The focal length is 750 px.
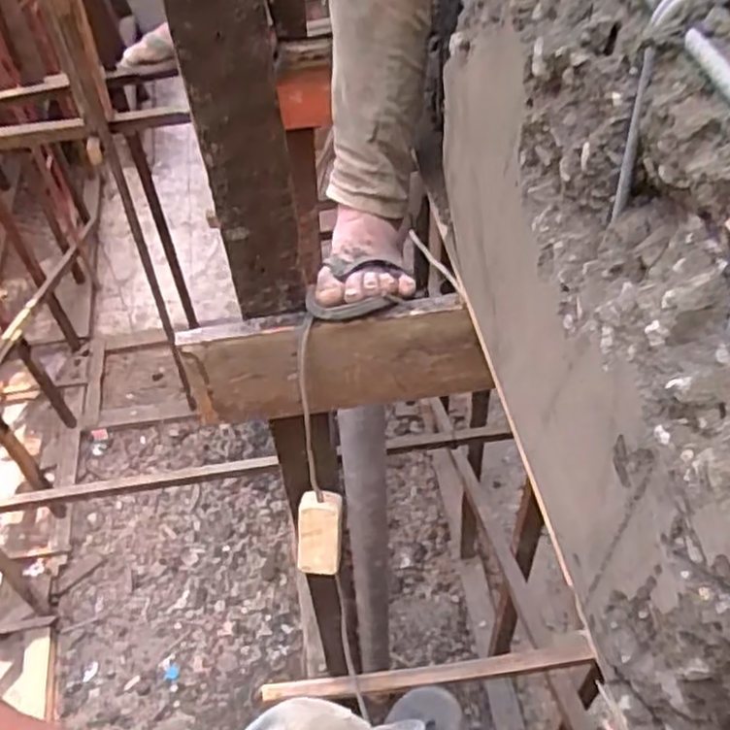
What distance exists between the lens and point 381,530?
2.144 meters

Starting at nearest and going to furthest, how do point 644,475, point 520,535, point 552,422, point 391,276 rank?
point 644,475 → point 552,422 → point 391,276 → point 520,535

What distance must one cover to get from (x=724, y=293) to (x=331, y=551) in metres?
0.737

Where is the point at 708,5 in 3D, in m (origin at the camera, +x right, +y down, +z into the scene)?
(0.169, -0.177, 0.366)

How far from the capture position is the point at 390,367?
81.7cm

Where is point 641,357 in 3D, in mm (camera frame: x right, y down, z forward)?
(148, -4, 401)

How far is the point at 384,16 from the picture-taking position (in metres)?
0.726

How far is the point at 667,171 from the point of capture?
0.392 meters

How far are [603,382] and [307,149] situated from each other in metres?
0.947

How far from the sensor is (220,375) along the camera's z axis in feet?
2.581

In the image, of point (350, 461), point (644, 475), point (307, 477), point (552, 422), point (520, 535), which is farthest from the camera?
point (520, 535)

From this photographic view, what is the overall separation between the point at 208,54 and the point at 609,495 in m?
0.417

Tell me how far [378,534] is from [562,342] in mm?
1730

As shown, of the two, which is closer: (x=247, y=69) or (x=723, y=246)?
(x=723, y=246)

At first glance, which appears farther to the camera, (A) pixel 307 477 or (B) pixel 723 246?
(A) pixel 307 477

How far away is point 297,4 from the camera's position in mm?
1056

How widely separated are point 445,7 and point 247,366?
491mm

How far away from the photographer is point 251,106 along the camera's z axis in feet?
1.878

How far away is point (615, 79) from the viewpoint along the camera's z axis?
1.392ft

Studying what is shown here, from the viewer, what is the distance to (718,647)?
375 mm

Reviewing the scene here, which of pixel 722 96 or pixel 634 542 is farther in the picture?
pixel 634 542

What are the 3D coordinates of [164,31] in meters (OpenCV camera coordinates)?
(-0.284, -0.472, 1.055)

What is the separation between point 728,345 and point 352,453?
147.8 cm
